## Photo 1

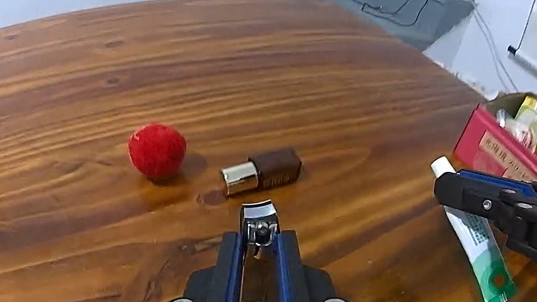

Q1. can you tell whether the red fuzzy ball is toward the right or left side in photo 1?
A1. left

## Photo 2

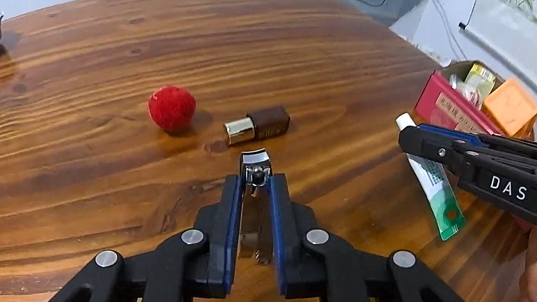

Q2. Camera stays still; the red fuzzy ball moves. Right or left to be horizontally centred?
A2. right

